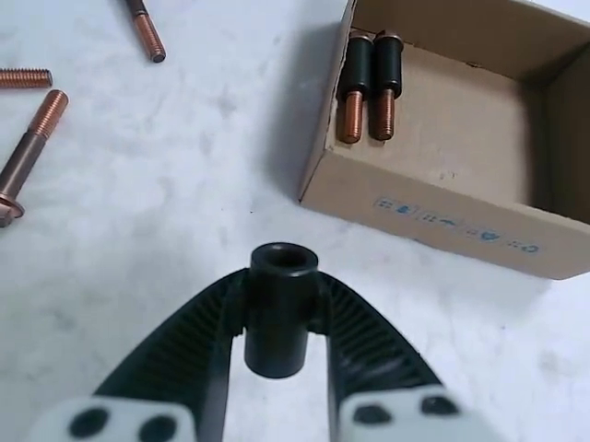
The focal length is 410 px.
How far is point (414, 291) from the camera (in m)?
0.210
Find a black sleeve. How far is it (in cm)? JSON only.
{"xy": [278, 318], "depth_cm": 12.2}
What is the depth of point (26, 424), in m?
0.153
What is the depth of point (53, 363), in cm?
16.4
